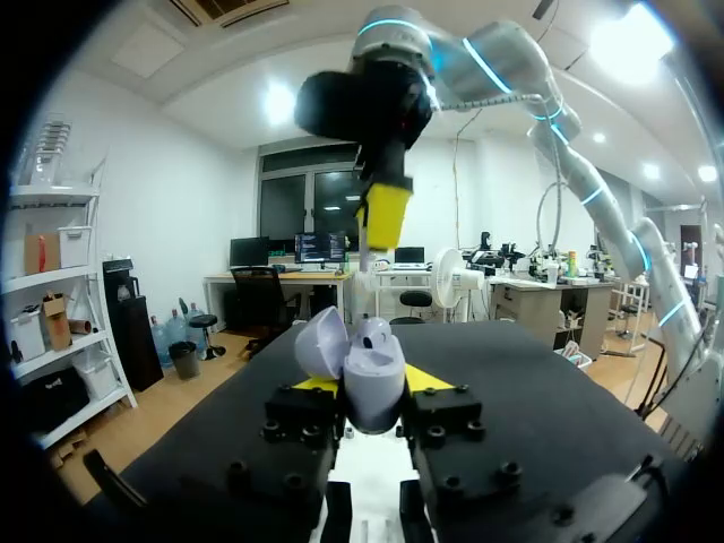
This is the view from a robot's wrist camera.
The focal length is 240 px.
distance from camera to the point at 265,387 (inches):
13.6
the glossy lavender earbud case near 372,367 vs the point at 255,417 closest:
glossy lavender earbud case near 372,367
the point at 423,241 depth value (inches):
110.5
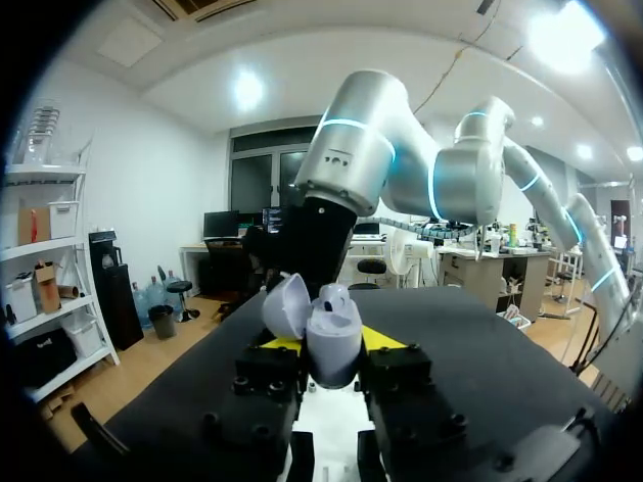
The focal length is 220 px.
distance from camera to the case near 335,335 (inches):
3.4
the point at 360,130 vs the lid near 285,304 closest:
lid near 285,304
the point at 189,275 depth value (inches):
96.6
